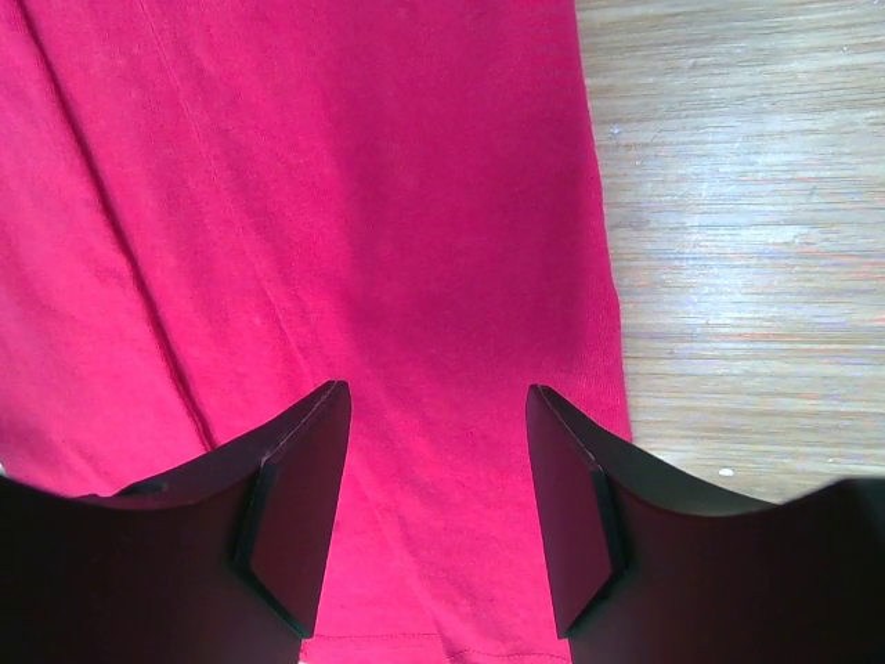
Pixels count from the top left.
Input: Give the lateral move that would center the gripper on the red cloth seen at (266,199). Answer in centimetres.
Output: 5.1 cm left, roughly.
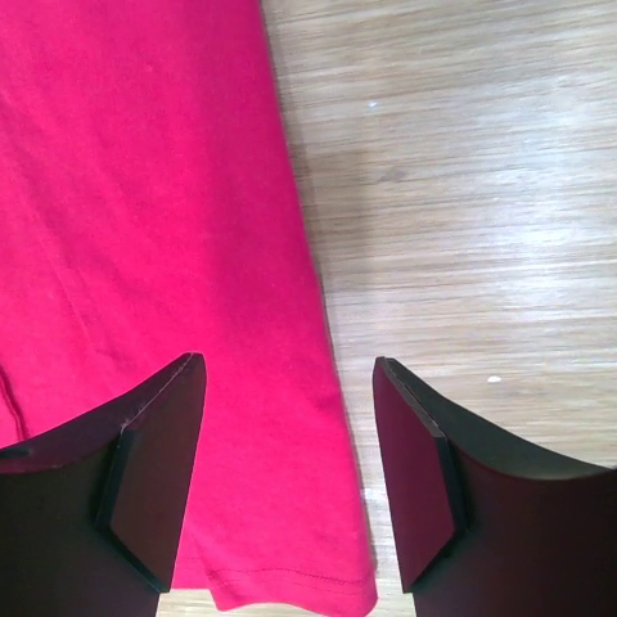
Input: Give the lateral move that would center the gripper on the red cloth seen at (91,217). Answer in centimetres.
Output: 7.6 cm left, roughly.
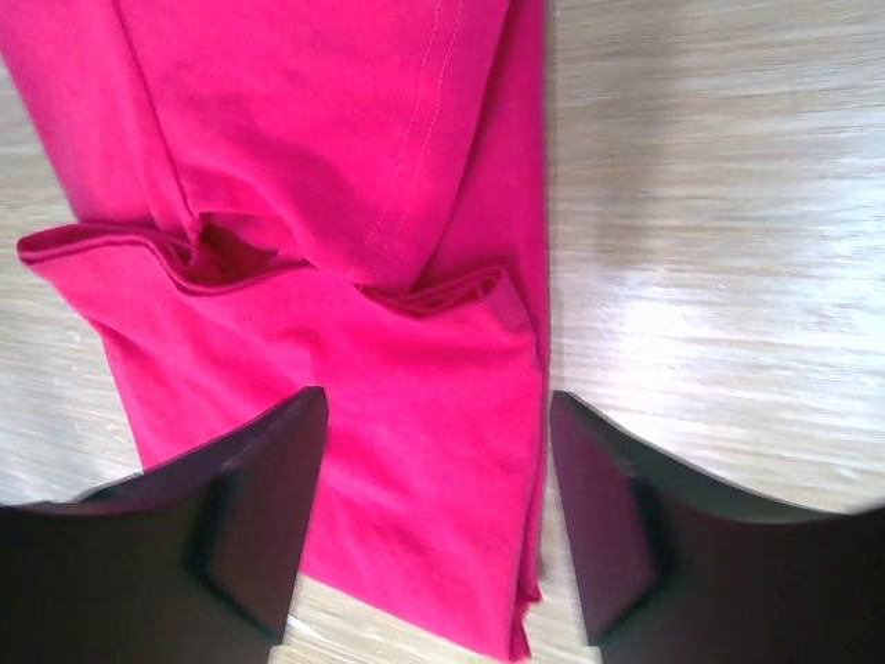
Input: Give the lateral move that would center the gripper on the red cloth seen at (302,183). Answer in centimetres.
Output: 4.7 cm left, roughly.
